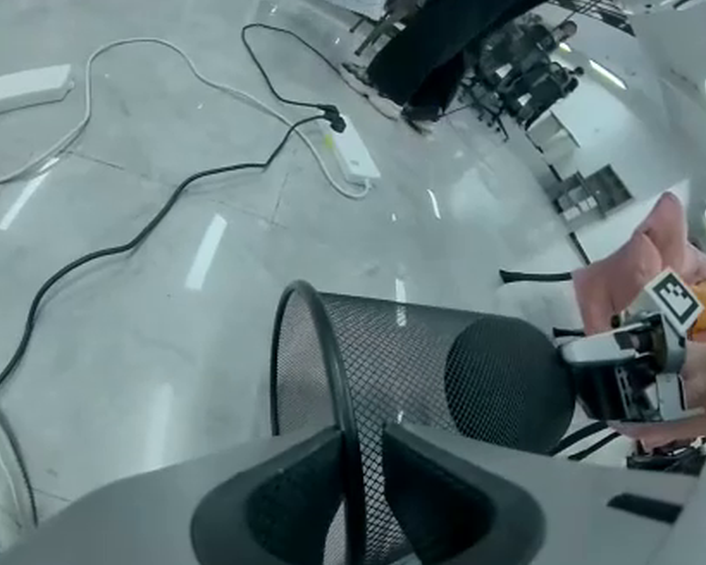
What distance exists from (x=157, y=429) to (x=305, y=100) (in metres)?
0.76

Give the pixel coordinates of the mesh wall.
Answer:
[470, 374]

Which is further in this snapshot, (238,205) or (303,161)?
(303,161)

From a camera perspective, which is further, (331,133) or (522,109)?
(522,109)

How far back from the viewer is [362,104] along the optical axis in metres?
0.80

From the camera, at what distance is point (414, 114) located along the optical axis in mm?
928

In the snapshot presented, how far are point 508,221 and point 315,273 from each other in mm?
1234

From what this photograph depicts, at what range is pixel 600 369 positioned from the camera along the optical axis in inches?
6.99

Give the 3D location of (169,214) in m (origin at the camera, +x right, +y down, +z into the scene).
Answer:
(-0.249, -0.096, 0.314)

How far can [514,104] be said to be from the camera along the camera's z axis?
2.52 m

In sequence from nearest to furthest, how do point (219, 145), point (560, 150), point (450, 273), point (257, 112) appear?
point (219, 145)
point (257, 112)
point (450, 273)
point (560, 150)

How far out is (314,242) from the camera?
0.43 metres

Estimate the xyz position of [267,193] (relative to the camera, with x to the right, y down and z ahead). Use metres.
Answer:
(-0.143, -0.150, 0.421)

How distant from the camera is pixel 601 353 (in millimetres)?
176

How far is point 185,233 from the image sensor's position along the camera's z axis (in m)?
0.32

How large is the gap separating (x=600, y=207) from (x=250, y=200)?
516.0 cm

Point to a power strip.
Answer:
[24, 88]

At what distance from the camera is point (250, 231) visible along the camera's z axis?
373 millimetres

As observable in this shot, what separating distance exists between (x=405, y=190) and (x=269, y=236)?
0.44 m
